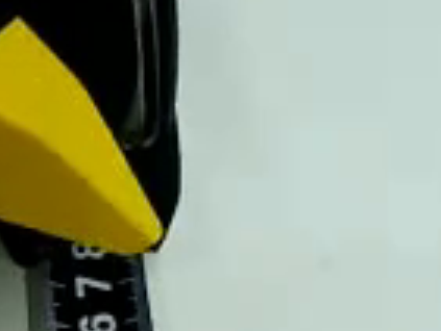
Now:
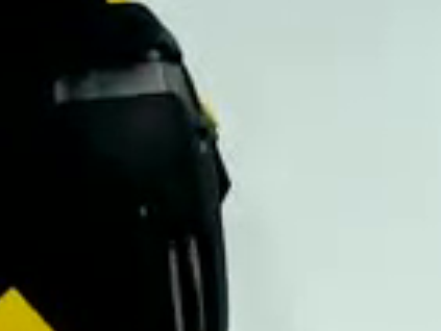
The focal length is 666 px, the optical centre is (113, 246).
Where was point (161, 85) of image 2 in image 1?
out of view
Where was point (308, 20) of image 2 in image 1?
out of view
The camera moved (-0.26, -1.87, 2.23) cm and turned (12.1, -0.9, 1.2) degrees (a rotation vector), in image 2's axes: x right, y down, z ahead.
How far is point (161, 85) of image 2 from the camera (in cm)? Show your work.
In image 1: out of view, so can't triangulate
Depth by eye ≈ 10.0 cm
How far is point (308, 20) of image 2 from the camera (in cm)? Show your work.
In image 1: out of view, so can't triangulate
Depth by eye ≈ 26.6 cm
